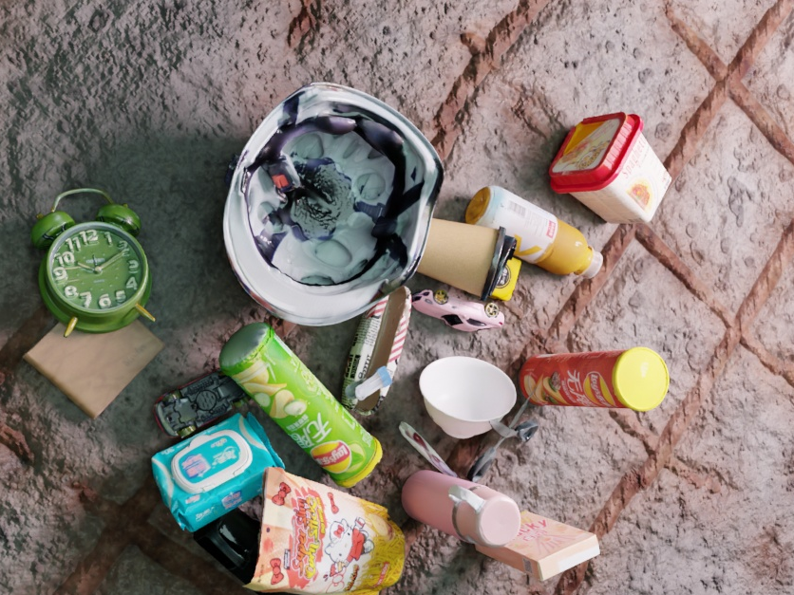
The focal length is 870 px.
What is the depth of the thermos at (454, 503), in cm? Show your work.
Edges: (404, 483), (518, 532)
Real span across the line of sight ≈ 14.3 cm
Apparent span = √((518 - 404)² + (532 - 483)²) = 124 px
Depth = focal length · real span / apparent span = 870 · 14.3 / 124 = 100.3 cm
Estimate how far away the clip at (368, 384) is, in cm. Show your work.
Edges: (346, 398), (390, 372)
Real span across the line of sight ≈ 5.8 cm
Apparent span = √((390 - 346)² + (398 - 372)²) = 51 px
Depth = focal length · real span / apparent span = 870 · 5.8 / 51 = 98.9 cm
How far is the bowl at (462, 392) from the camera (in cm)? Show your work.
Edges: (419, 391), (516, 391)
Real span across the line of sight ≈ 11.9 cm
Apparent span = 516 - 419 = 97 px
Depth = focal length · real span / apparent span = 870 · 11.9 / 97 = 106.7 cm
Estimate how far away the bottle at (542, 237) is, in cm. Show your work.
Edges: (470, 200), (599, 270)
Real span across the line of sight ≈ 18.9 cm
Apparent span = √((599 - 470)² + (270 - 200)²) = 147 px
Depth = focal length · real span / apparent span = 870 · 18.9 / 147 = 111.9 cm
